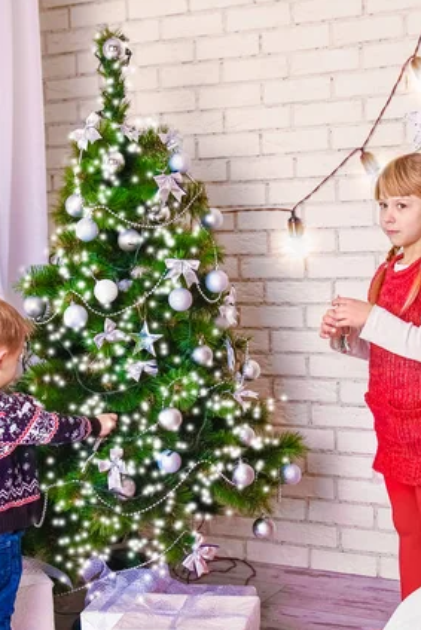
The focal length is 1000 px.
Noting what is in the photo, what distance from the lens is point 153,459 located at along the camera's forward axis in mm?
2425

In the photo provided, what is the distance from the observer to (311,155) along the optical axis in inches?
118

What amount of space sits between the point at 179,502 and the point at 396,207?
89cm

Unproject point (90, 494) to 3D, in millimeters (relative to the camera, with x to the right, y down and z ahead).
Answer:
(-291, 433, 2401)

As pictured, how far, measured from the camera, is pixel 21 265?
2.78 metres

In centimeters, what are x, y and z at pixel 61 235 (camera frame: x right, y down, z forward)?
(-37, -20, 249)

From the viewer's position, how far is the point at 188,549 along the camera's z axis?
8.09 feet

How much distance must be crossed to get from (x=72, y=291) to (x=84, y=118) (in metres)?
1.12

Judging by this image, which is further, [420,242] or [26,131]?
[26,131]

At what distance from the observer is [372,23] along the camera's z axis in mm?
2867

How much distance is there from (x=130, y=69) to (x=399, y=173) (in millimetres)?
1202

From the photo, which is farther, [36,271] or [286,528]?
[286,528]

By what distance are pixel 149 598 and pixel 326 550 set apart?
89cm

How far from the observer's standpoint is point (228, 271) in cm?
314

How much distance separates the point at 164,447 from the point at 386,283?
0.67 meters

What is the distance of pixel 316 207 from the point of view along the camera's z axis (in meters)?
2.99

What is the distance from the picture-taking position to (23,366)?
260 cm

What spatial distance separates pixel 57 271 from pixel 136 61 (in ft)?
3.43

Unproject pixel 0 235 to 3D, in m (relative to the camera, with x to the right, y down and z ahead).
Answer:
(-0.55, -0.21, 2.62)

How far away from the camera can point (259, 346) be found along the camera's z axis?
10.2 feet

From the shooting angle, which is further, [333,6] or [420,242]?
[333,6]
